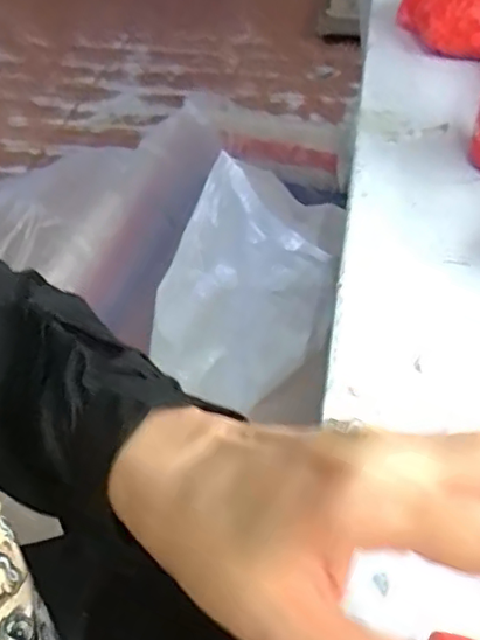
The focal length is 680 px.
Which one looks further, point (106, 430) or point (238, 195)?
point (238, 195)

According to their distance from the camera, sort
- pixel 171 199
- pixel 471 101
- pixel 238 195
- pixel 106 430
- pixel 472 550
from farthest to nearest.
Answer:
pixel 171 199 > pixel 238 195 > pixel 471 101 > pixel 106 430 > pixel 472 550

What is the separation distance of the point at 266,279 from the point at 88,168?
517 millimetres

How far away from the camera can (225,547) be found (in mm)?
191

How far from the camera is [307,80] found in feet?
8.904

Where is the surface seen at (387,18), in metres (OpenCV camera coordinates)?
(0.152, -0.299, 0.748)

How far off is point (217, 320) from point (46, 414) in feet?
1.536

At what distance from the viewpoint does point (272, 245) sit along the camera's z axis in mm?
653

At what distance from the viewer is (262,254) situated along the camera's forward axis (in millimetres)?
673

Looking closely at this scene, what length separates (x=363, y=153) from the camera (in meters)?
0.528

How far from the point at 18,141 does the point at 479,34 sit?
6.271 ft

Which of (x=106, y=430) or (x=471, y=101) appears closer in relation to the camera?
(x=106, y=430)

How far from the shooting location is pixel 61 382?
0.293 meters

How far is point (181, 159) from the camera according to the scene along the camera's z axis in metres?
1.153

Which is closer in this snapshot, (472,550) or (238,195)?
(472,550)

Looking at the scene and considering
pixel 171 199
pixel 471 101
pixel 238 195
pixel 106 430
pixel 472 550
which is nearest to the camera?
pixel 472 550

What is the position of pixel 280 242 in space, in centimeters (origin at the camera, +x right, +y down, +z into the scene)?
(3.8, -6.5, 63.7)

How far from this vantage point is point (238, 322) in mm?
722

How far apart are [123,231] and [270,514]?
2.943 ft

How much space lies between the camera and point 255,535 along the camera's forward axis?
0.188 m

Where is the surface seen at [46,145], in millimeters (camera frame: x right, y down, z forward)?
(-584, -505, 2207)

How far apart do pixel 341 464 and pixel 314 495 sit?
1.2 cm

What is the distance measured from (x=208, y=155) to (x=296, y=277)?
60.7 cm
